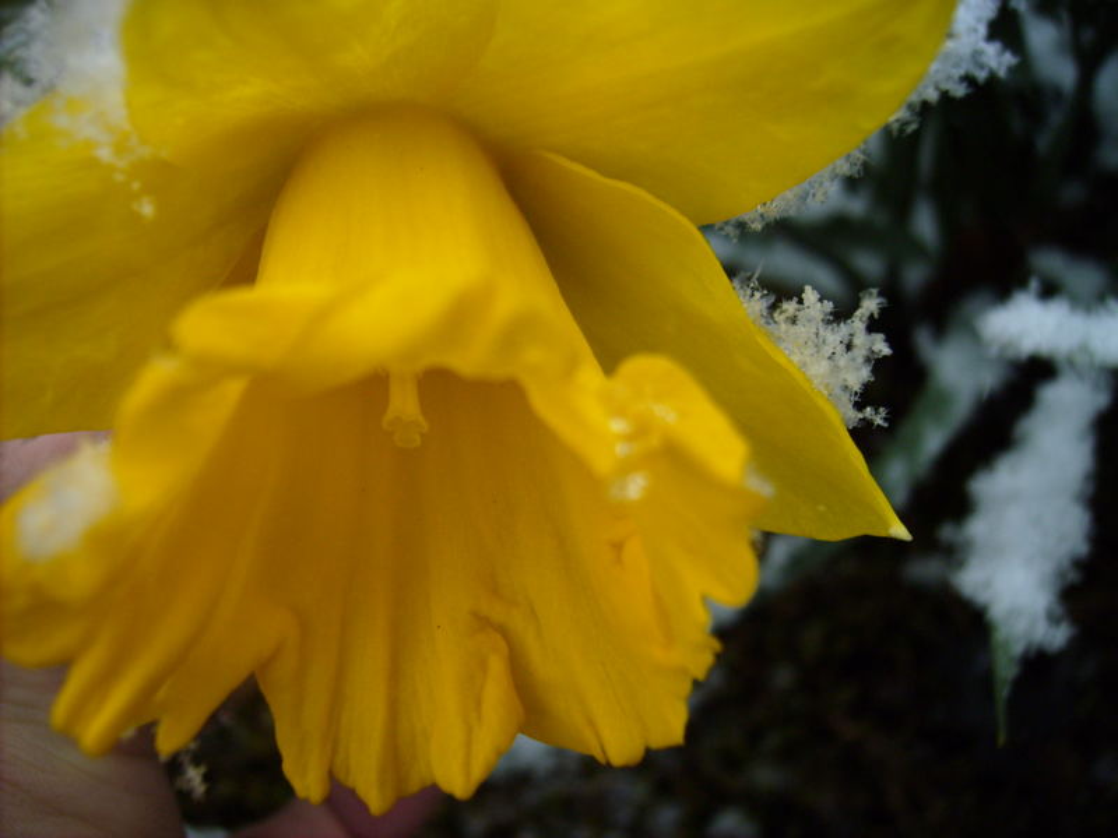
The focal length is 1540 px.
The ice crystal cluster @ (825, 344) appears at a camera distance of 11 centimetres.
